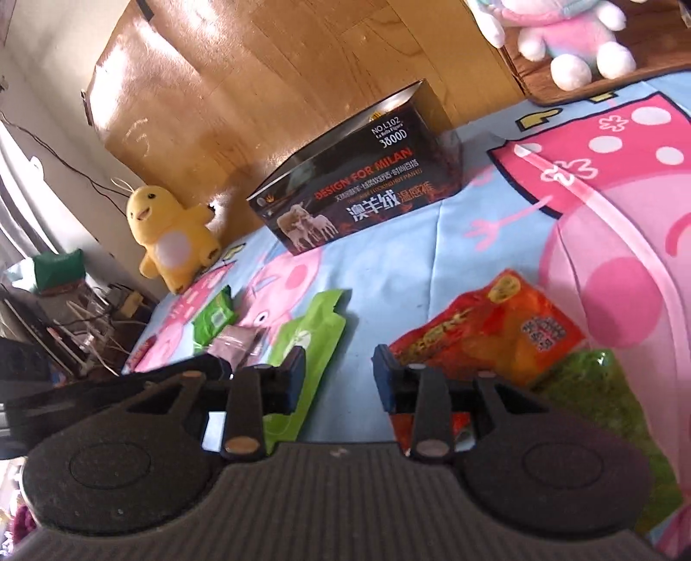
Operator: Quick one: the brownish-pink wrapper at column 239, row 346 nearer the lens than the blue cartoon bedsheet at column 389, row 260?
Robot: no
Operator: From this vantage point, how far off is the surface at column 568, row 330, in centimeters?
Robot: 10
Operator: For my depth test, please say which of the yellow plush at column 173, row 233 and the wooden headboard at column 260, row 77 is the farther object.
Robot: yellow plush
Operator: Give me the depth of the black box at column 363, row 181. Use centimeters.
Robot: 25
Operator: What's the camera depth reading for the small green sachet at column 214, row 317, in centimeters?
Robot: 34
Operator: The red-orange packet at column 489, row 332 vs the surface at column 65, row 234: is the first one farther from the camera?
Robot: no
